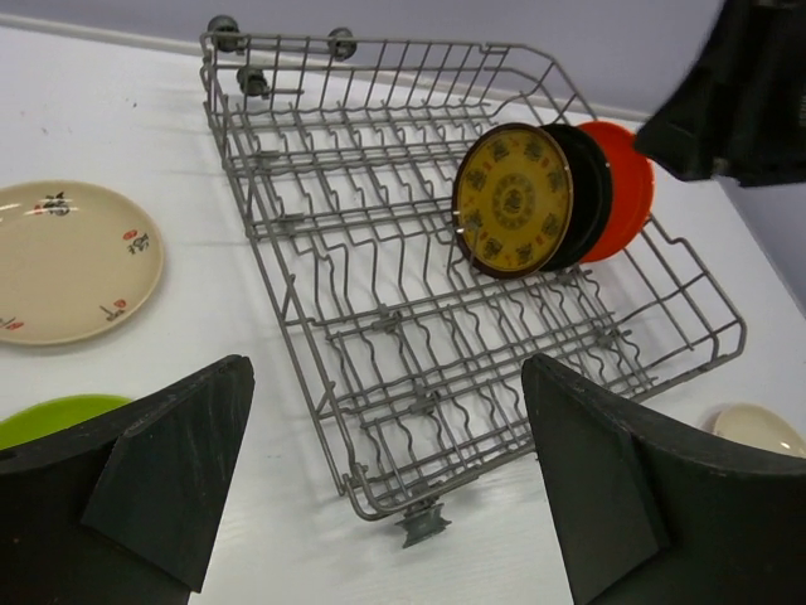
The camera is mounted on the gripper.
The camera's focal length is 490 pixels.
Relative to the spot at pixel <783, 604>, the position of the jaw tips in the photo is higher.
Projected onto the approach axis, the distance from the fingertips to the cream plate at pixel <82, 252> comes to 20 cm.
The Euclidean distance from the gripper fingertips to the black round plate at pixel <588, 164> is 39 cm.
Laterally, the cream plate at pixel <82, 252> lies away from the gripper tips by 25 cm to the left.
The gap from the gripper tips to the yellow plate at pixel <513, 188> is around 37 cm.
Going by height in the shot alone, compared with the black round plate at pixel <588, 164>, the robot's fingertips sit lower.
